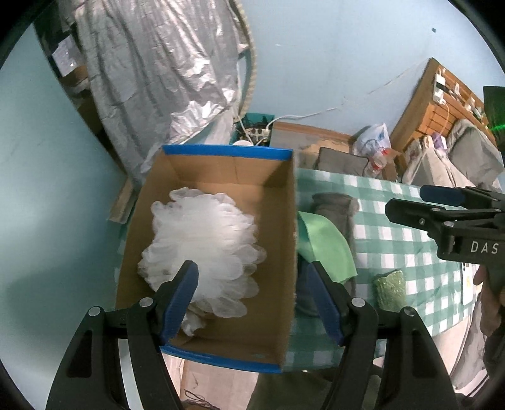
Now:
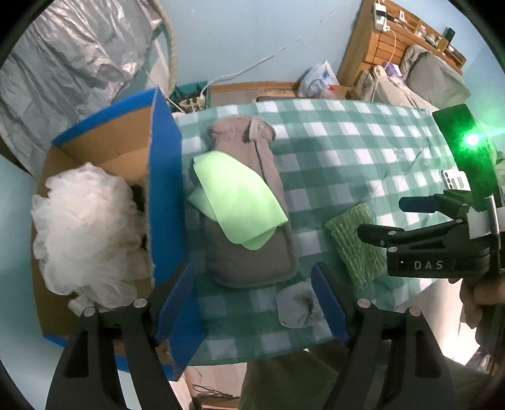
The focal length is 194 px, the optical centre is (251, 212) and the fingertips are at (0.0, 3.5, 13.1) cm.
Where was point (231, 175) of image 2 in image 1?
[331, 237]
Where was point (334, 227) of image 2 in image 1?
[379, 284]
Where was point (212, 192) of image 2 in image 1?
[316, 246]
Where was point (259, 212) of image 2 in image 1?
[342, 266]
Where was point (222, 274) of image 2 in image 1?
[306, 304]
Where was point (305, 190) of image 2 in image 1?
[366, 254]
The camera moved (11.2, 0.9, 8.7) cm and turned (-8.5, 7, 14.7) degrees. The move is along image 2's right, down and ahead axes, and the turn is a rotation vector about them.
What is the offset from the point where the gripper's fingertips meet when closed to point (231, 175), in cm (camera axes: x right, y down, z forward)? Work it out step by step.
Same point in image 1: (331, 237)
Lens distortion: too large to triangulate
Depth ≈ 21.0 cm
Right of the camera = (x - centre x) · depth / focal length = (231 - 251) · 21.0 / 194 = -2.2 cm
Down from the camera = (y - centre y) · depth / focal length = (175 - 212) · 21.0 / 194 = -4.0 cm
Offset = (right, down, depth) - fingertips = (-2.2, -4.0, 21.0) - (0.0, 3.5, 13.1) = (-2.2, -7.5, 7.9) cm
Would the fingertips close on that exact spot? no
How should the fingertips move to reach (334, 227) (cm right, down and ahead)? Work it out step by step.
Same point in image 1: (379, 284)
Lens distortion: too large to triangulate
Depth ≈ 23.0 cm
Right of the camera ≈ 10.5 cm
Down from the camera ≈ 1.9 cm
Offset = (right, down, depth) - fingertips = (10.5, 1.9, 23.0) - (0.0, 3.5, 13.1) = (10.5, -1.6, 9.9) cm
Would the fingertips close on that exact spot? no
